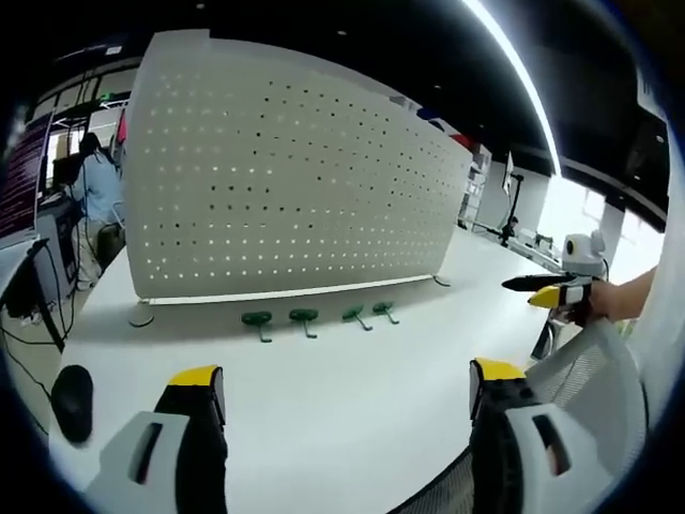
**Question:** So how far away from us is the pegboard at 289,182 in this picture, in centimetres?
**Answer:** 30.7cm.

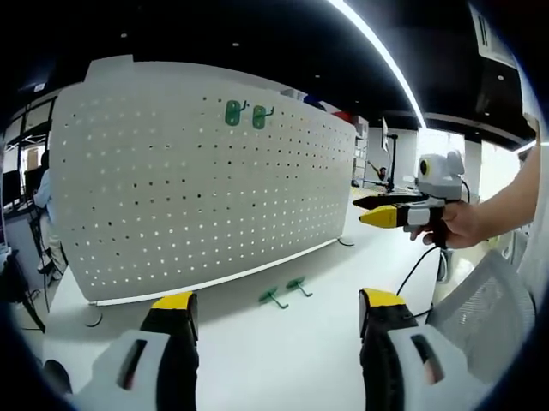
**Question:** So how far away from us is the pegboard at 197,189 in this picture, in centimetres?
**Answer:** 26.5cm.

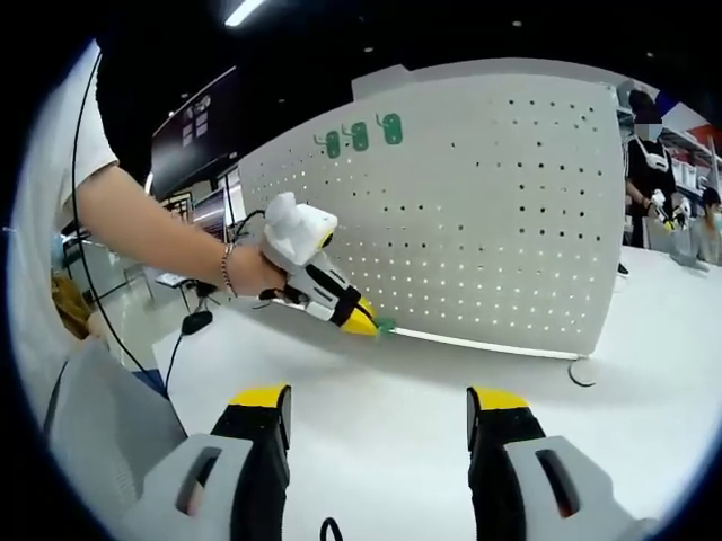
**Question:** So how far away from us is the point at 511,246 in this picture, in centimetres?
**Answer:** 25.3cm.

